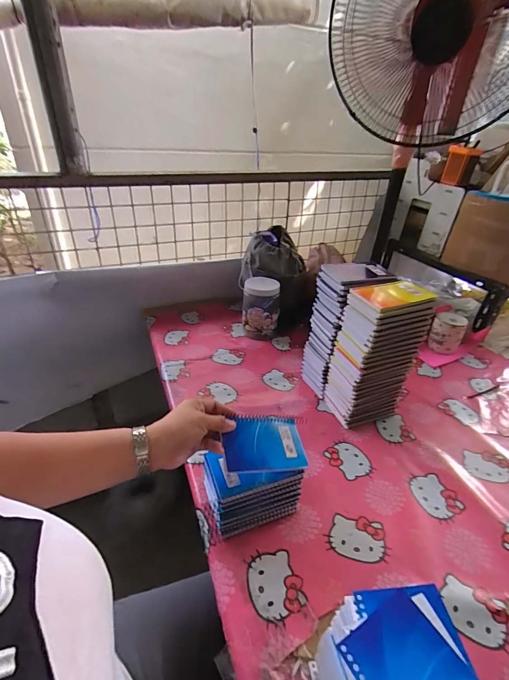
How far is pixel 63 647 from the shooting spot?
18.7cm

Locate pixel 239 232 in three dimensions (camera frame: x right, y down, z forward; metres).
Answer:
(-0.049, -0.347, 1.101)

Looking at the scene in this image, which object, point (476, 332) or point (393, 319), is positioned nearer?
point (393, 319)

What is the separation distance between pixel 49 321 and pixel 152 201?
459mm

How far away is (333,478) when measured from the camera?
2.004ft

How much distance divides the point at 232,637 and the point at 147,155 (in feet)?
7.732

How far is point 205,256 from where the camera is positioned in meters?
1.085

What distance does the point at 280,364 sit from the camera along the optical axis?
87.7 centimetres

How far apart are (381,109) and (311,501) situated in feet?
2.680

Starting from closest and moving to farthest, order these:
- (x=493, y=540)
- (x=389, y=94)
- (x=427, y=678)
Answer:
(x=427, y=678) → (x=493, y=540) → (x=389, y=94)

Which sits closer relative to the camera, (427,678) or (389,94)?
(427,678)

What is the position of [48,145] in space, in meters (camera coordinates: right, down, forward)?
(-1.062, -1.001, 1.755)

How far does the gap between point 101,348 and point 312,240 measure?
81.3cm

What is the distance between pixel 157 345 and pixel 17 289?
402 mm

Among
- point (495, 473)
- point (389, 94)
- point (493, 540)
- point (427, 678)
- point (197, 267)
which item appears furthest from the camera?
point (197, 267)

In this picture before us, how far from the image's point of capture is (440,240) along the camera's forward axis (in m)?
1.133

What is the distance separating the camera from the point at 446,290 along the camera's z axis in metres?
1.545

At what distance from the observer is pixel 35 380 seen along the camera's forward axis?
102.5 centimetres

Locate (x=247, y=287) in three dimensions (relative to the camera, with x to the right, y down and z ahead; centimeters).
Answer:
(-1.8, -14.4, 93.4)

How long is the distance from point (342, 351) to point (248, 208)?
63.8 cm

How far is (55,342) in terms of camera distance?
1.026 meters

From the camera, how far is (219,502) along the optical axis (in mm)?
475

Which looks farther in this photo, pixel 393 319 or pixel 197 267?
pixel 197 267
